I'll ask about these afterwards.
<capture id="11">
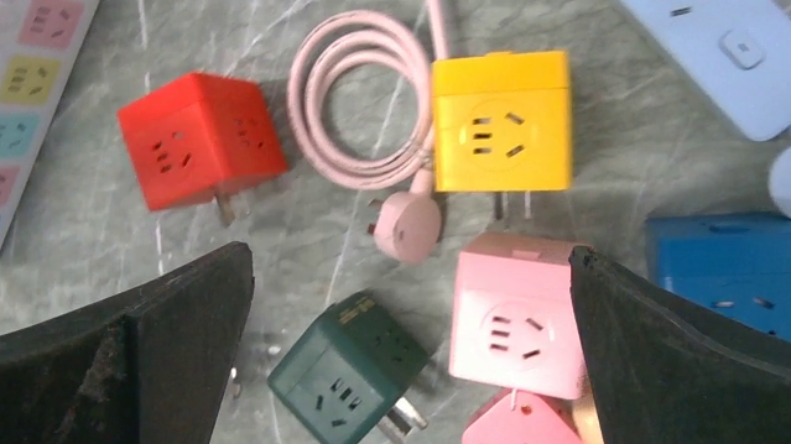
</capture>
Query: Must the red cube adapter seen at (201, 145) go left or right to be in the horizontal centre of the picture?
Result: right
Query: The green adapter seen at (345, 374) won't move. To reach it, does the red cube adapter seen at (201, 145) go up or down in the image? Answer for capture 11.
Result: down
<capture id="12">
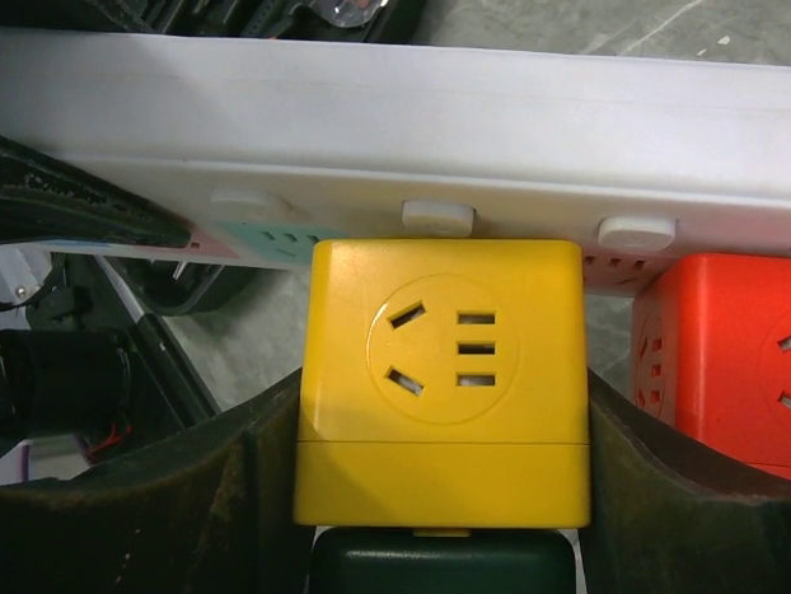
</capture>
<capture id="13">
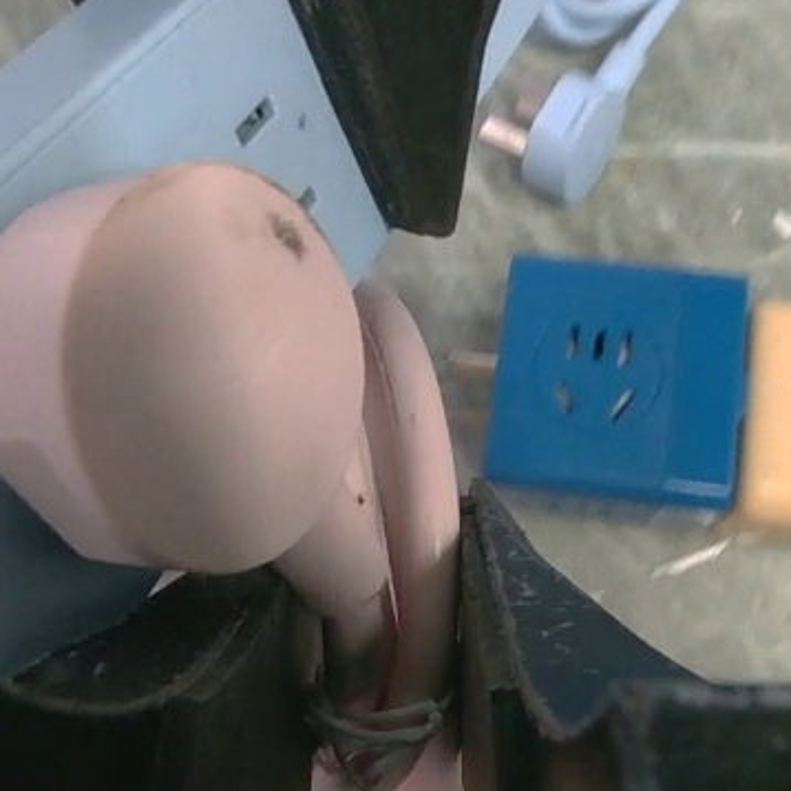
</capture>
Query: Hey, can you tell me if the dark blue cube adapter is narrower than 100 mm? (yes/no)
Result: yes
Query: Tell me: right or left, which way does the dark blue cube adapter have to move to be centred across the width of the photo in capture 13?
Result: left
